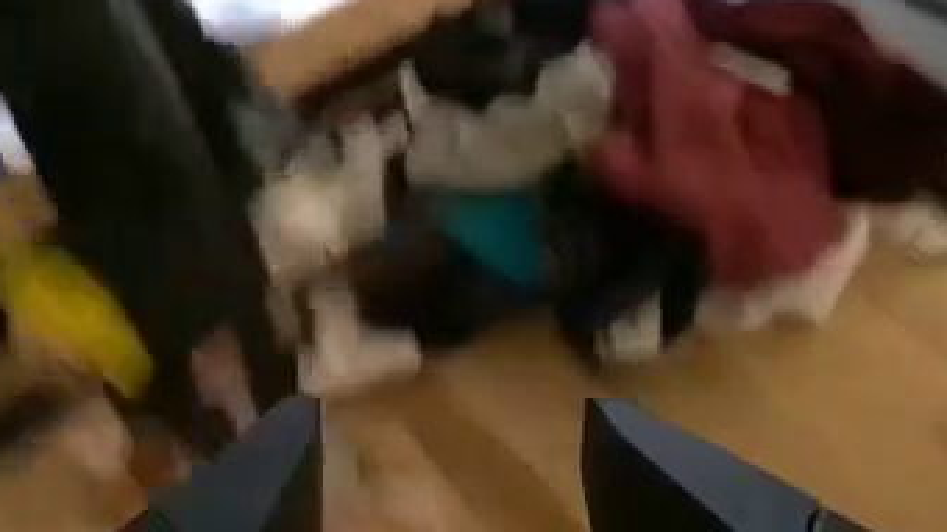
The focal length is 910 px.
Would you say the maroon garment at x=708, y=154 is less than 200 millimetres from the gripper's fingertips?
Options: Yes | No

No

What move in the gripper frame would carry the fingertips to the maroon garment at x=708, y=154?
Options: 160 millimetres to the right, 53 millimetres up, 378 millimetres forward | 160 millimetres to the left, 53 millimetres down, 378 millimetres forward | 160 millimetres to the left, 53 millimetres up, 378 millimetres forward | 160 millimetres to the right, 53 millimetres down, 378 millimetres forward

160 millimetres to the right, 53 millimetres down, 378 millimetres forward

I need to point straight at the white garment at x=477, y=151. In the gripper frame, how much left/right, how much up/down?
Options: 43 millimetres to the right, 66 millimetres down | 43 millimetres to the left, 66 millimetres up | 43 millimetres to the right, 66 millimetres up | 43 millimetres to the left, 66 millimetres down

43 millimetres to the right, 66 millimetres down

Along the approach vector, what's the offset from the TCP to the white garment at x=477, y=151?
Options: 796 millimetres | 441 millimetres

441 millimetres

